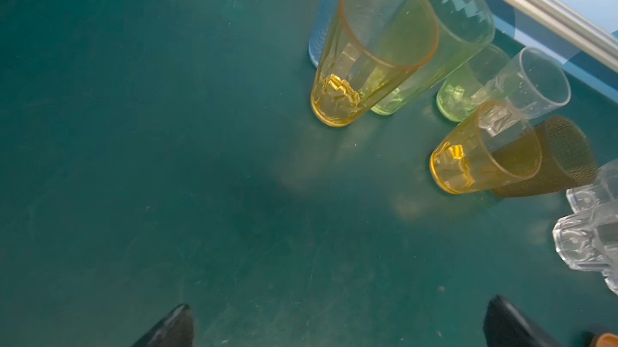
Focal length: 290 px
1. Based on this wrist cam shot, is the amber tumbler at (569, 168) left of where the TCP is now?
no
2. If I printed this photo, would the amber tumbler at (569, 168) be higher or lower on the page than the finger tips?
higher
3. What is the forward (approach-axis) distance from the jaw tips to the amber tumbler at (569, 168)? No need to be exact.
19 cm
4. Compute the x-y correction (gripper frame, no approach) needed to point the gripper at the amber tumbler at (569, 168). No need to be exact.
24 cm right, 6 cm down
